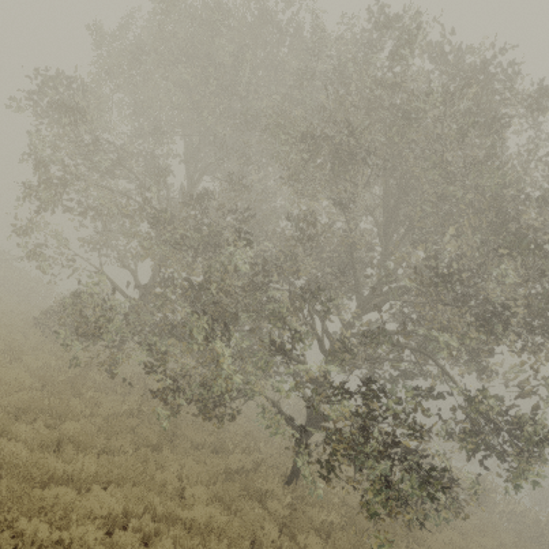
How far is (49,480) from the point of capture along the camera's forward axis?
7.11 meters

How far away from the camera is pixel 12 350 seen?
521 inches

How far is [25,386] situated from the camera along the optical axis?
1028cm

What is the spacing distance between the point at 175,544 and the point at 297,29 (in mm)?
13893

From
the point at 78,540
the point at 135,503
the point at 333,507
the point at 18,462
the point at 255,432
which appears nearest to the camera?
the point at 78,540

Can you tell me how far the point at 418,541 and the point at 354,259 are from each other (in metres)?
8.15

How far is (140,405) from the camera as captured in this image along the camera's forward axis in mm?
12127

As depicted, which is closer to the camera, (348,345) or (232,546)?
(232,546)

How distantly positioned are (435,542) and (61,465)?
34.4 ft

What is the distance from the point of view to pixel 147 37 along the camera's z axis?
16189 millimetres

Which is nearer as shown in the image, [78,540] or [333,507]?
[78,540]

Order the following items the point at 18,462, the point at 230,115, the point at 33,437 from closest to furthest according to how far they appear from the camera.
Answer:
the point at 18,462 < the point at 33,437 < the point at 230,115

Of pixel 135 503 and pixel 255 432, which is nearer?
pixel 135 503

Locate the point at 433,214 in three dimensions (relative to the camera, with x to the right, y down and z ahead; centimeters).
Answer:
(360, -138, 1076)

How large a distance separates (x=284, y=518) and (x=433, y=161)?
866 centimetres

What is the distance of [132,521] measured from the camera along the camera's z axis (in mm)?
6977

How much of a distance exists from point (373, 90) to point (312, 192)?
3088mm

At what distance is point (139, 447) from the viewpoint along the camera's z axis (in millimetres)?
10439

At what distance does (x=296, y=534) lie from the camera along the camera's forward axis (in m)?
9.58

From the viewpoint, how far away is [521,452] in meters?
10.1

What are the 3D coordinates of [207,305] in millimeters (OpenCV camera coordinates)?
(-1785, 823, 11177)

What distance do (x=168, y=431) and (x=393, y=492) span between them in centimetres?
676

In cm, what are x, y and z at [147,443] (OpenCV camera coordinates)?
(-322, 426, 1057)
